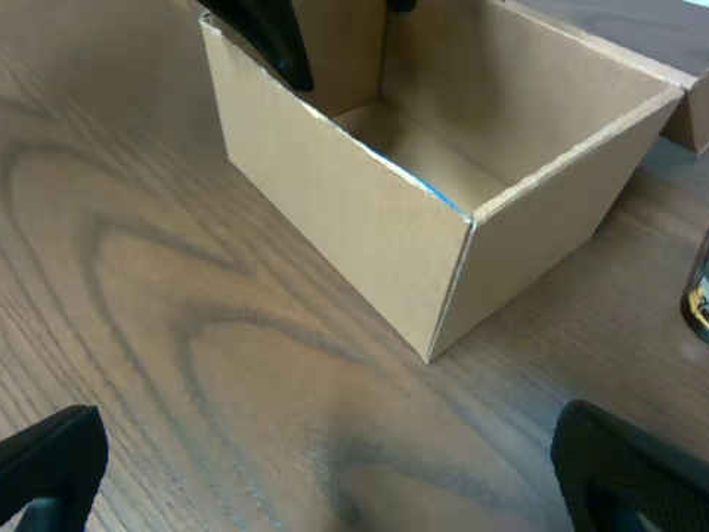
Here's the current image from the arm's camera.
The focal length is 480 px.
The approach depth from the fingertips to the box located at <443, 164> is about 24.8 cm.
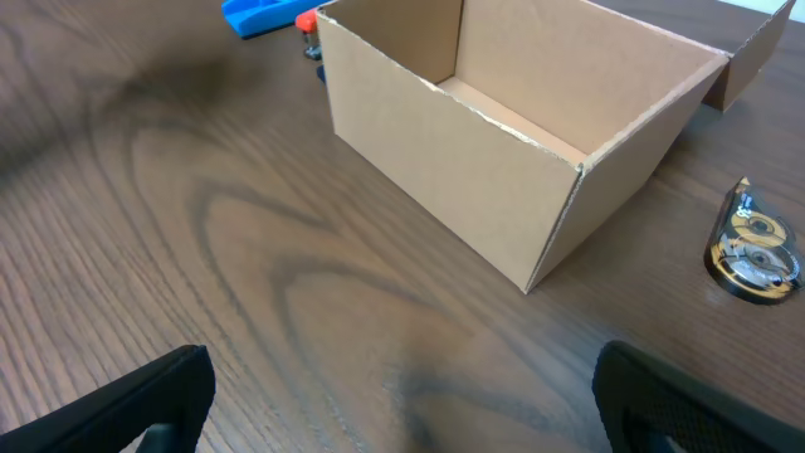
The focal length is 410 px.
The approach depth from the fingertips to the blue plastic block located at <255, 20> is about 39.0 cm.
